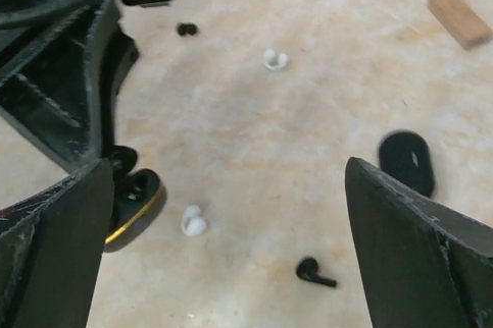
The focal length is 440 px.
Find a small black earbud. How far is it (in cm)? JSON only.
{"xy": [308, 266], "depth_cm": 32.7}
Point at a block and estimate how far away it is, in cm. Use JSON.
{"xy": [449, 9], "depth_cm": 43.7}
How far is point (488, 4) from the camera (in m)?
0.443
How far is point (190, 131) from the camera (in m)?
0.460
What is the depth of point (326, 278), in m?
0.320
